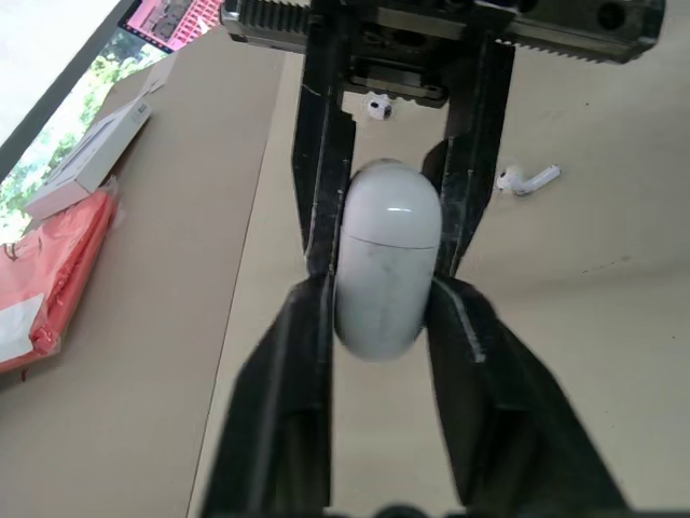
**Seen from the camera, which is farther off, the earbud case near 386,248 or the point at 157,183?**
The point at 157,183.

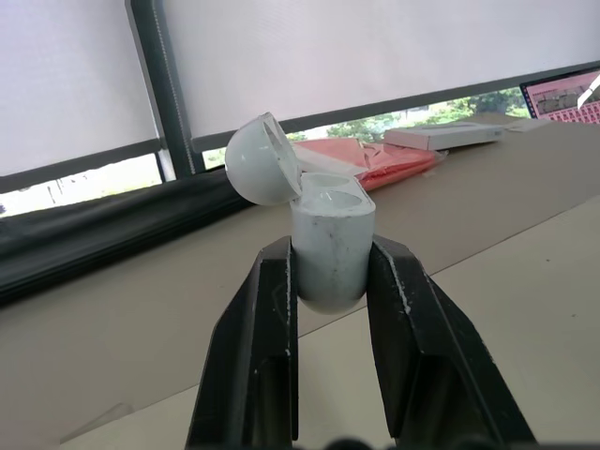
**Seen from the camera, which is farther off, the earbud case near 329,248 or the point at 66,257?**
The point at 66,257.

